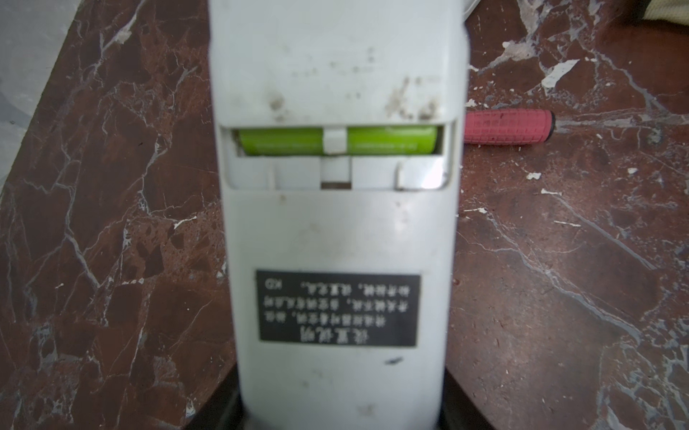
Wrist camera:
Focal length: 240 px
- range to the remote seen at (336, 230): 52 mm.
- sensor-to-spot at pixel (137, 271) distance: 239 mm.
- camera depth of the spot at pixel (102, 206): 262 mm.
